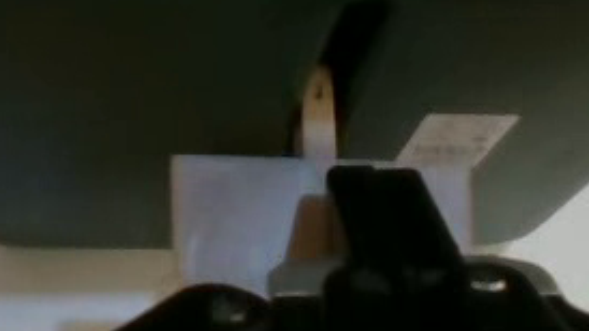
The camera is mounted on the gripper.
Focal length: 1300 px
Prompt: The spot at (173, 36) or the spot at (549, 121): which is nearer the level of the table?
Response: spot at (549, 121)

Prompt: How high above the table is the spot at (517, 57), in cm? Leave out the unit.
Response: 12.7

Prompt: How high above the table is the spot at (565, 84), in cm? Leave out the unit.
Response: 11.5

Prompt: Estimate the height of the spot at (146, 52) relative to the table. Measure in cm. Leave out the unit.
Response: 13.0

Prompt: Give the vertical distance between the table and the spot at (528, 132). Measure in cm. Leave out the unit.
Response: 9.0

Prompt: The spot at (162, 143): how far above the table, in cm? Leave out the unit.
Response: 8.8

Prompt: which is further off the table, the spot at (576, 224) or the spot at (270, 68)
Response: spot at (270, 68)

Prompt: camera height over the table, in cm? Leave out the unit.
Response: 30.9

